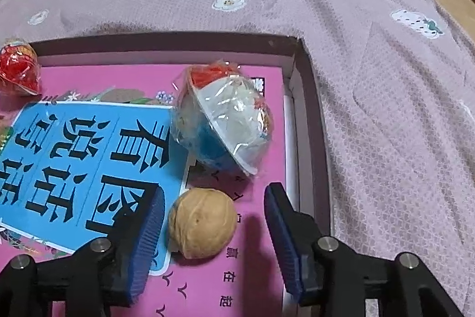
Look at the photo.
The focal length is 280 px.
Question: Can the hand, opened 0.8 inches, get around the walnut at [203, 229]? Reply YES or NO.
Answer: NO.

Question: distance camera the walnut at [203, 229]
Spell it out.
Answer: Five inches.

